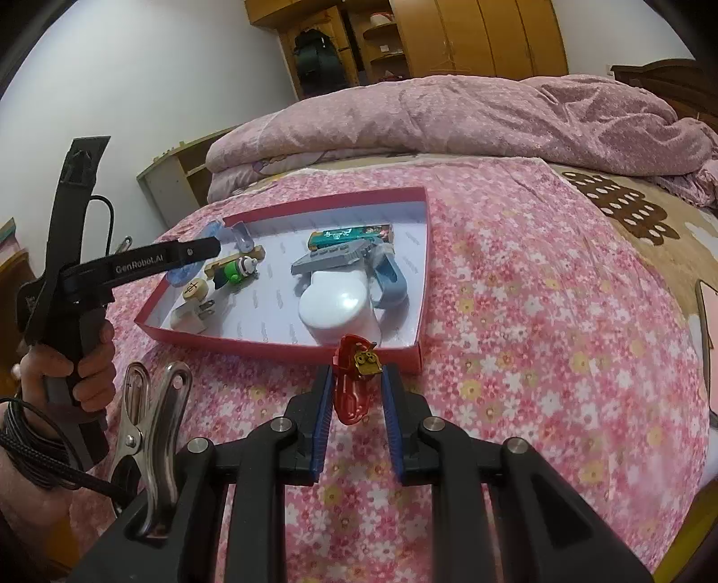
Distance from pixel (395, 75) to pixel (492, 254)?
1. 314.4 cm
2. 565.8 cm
1
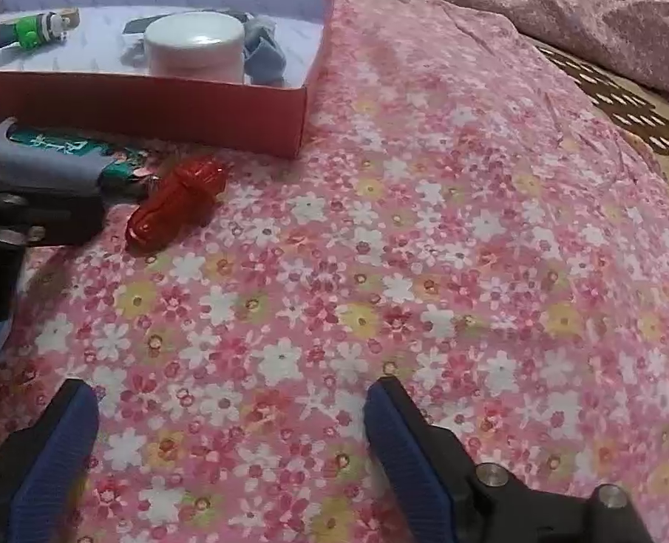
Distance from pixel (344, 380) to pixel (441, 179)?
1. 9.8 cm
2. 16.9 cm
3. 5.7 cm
1
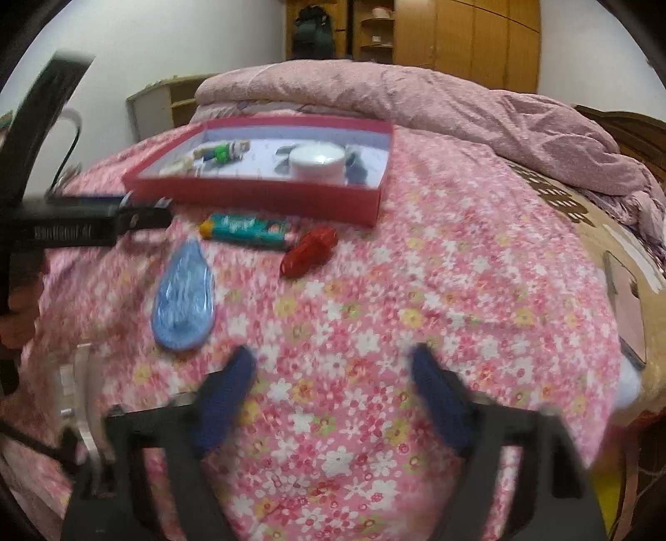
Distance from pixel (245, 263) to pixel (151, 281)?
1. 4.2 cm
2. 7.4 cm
2
